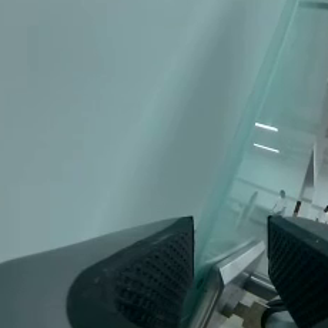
- point column 228, row 26 compared to point column 159, row 287, nearer: Point column 159, row 287.
- more distant: point column 220, row 40 or point column 123, row 16: Point column 220, row 40.
- line length point column 228, row 26 to point column 127, row 168: 230 millimeters.
- point column 185, row 267 z-depth: 101 millimeters.
- nearer to lens (point column 43, row 132 / point column 127, row 168): Point column 43, row 132.
- point column 43, row 132 → point column 185, row 267 length: 134 millimeters.
